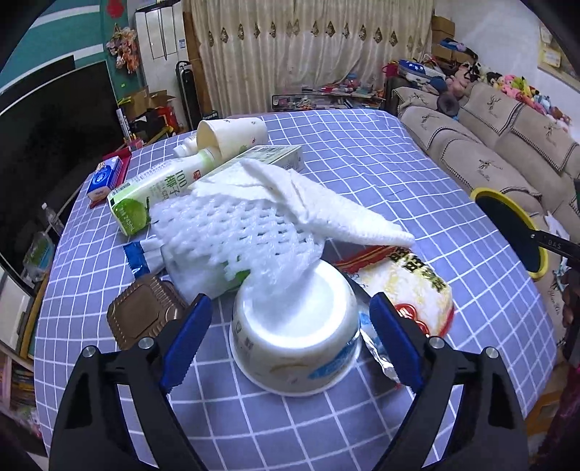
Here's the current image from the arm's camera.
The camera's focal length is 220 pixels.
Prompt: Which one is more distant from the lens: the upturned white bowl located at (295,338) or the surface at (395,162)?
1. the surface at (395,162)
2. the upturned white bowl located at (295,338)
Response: 1

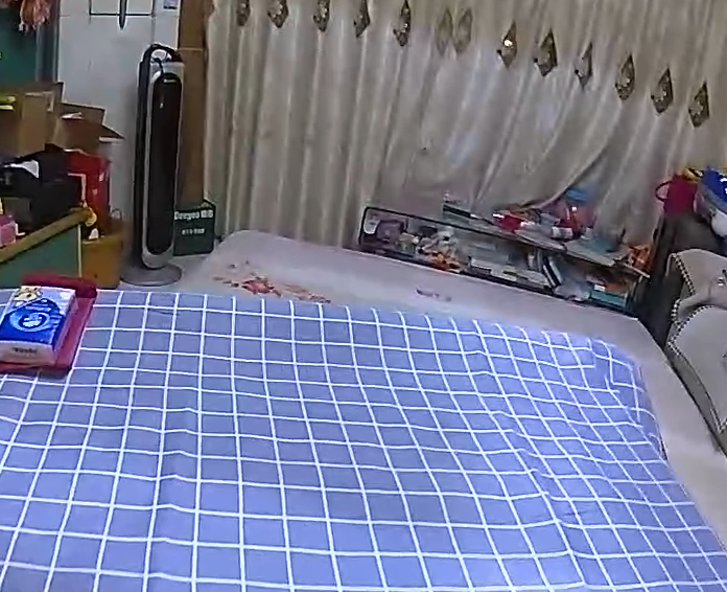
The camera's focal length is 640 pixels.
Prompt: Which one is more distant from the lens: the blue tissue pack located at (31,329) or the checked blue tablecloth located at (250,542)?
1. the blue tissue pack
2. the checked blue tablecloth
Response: 1

